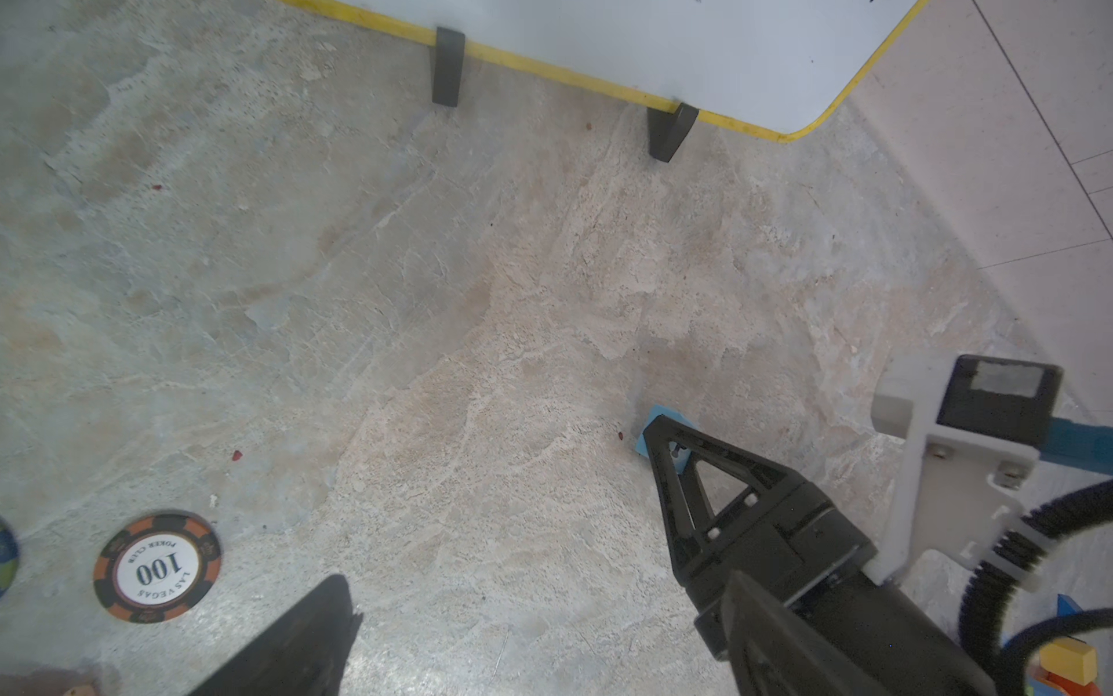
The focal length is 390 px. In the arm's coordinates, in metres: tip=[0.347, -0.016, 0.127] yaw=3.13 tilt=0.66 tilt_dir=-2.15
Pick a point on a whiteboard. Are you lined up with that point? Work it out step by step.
Whiteboard: pixel (763, 61)
Spot straight below the gripper: (455, 486)
Gap right in the image ≈ 0.164 m
Gap up in the image ≈ 0.223 m
Image right, in the arm's axes = (cos(yaw), sin(yaw)) = (cos(3.13), sin(3.13)) = (-1.000, 0.012)
Image up, in the arm's axes = (-sin(yaw), cos(yaw)) = (-0.012, -1.000)
Move = gap right * image right + gap up * image up = 0.164 * (-1.000, 0.012) + 0.223 * (-0.012, -1.000) = (-0.167, -0.221) m
Goal = tip + move = (0.347, -0.016) + (-0.167, -0.221) = (0.180, -0.237) m
Length of the move = sqrt((-0.167)^2 + (-0.221)^2) = 0.277 m
Lined up (within 0.02 m)? 0.277 >= 0.02, so no
